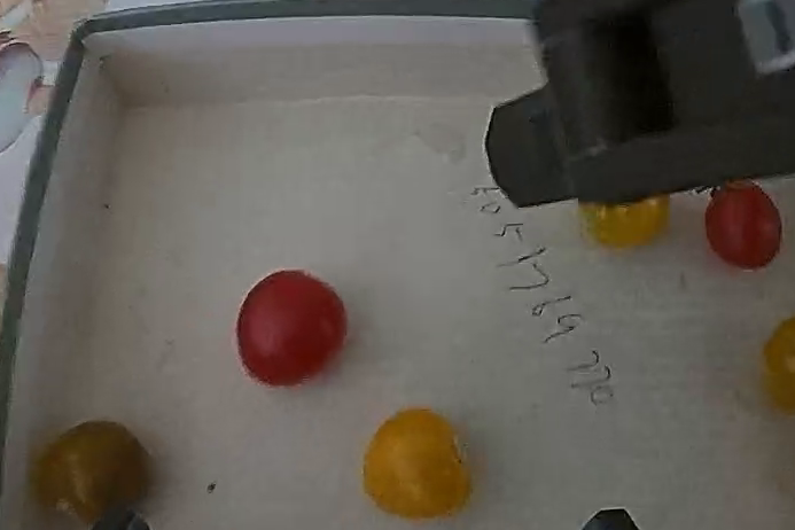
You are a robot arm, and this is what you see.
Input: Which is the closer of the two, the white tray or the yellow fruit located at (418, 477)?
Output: The yellow fruit
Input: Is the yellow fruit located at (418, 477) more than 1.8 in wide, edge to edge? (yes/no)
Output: No
